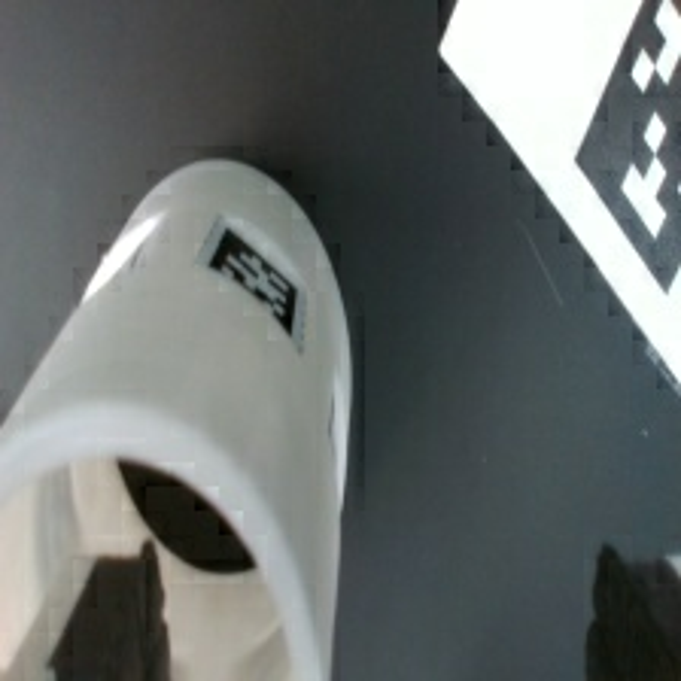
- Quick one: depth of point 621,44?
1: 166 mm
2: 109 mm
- 1
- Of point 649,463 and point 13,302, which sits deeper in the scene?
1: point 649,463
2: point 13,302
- 1
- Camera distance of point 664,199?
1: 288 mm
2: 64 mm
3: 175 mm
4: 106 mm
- 3
